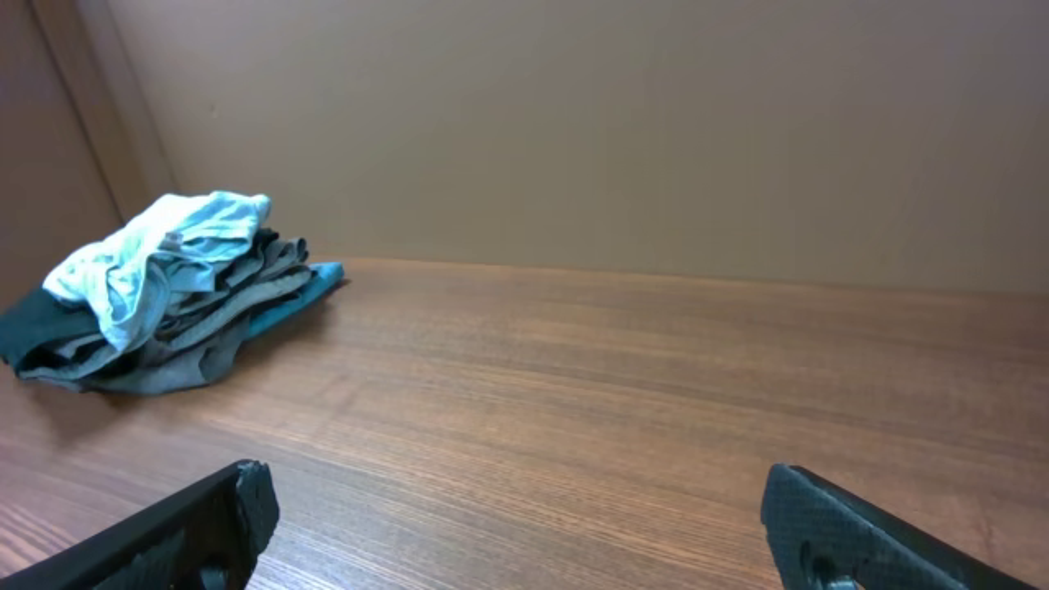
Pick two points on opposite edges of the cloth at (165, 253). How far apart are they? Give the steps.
Real span ≈ 17.6 cm
Edge pixels: (92, 310), (242, 195)
Span in pixels = √((242 - 92)² + (310 - 195)²) = 189 px
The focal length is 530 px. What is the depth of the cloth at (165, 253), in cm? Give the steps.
Depth = focal length · real span / span in pixels = 530 · 17.6 / 189 = 49.4 cm
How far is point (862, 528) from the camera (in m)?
0.070
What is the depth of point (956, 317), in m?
0.464
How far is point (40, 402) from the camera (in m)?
0.533
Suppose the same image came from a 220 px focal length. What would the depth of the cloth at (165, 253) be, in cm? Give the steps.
Depth = focal length · real span / span in pixels = 220 · 17.6 / 189 = 20.5 cm
